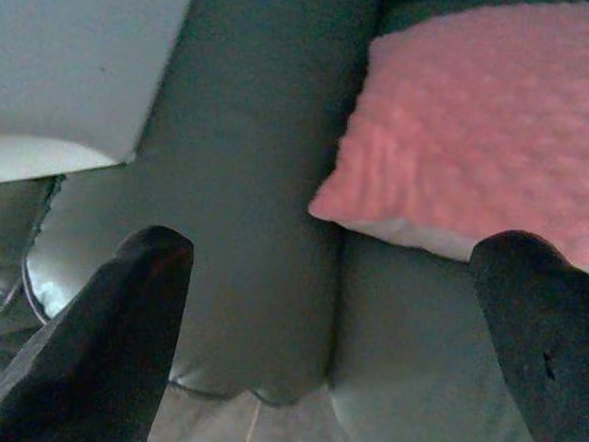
- Checking: how far is the spot at (209,382) from my camera right now in cm? Answer in JSON.
- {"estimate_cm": 27.4}
- Is the spot at (257,8) nearer to the camera than the spot at (484,201), or the other way round? Answer in JSON.
- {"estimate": "spot at (484,201)"}
- Checking: how far is the spot at (318,302) from my camera right now in cm? Answer in JSON.
- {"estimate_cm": 31.7}
- Please tell me the depth of the spot at (467,154) as seen from the camera. [cm] Answer in JSON.
- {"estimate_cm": 27.0}
- What's the depth of the spot at (542,100) in this frame in cm? Answer in JSON.
- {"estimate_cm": 26.5}
- Report the depth value at the spot at (336,187). [cm] Answer in JSON.
- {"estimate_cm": 30.1}
